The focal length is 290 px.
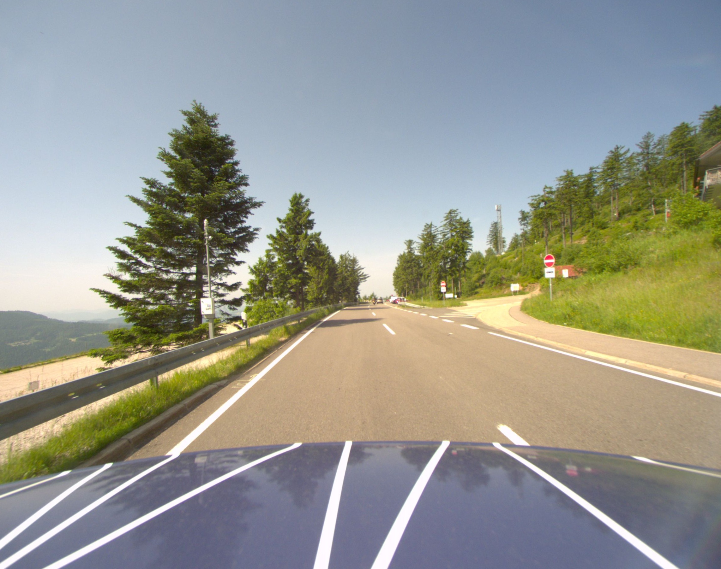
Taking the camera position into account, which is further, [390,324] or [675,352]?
[390,324]

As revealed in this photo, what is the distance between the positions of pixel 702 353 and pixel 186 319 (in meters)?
18.4

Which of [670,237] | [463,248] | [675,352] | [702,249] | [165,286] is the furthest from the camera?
[463,248]

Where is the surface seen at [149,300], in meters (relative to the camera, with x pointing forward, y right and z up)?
(12.95, -9.88, -0.73)

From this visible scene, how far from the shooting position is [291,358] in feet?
25.6

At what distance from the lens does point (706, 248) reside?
1679cm

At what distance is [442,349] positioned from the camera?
8568 mm

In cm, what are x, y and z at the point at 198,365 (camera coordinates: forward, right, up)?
(518, -304, -152)

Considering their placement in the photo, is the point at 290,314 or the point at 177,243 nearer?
the point at 177,243

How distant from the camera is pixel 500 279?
63960mm

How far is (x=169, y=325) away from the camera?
12.7 m

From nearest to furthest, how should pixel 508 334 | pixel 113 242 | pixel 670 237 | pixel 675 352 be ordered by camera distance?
pixel 675 352
pixel 508 334
pixel 113 242
pixel 670 237

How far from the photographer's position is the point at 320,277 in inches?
1992

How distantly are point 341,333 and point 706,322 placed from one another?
35.1 feet

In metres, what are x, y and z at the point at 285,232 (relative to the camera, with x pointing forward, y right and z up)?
(35.09, -9.35, 6.24)

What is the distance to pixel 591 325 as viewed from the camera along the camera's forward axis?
9974 millimetres

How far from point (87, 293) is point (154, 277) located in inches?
110

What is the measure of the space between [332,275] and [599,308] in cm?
4405

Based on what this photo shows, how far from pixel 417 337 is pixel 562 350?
4.55 m

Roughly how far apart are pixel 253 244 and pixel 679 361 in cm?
1556

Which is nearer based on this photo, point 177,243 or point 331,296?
point 177,243

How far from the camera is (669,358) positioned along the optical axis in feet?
21.4

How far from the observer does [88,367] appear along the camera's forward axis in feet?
122
